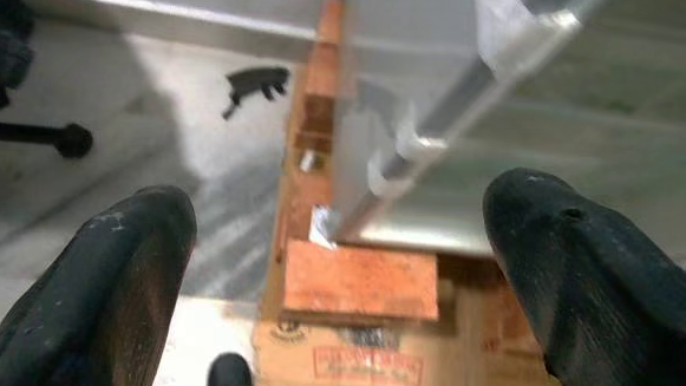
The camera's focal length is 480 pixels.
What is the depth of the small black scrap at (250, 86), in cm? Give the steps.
Actual span: about 12.2 cm
Opposite edges: (229, 96), (287, 71)
Span in pixels = sqrt((287 - 229)^2 + (96 - 71)^2) = 63 px
Distance = focal length * actual span / span in pixels = 480 * 12.2 / 63 = 93.0 cm
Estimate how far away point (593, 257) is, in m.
0.07
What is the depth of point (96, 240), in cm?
6.9
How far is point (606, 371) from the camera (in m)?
0.07
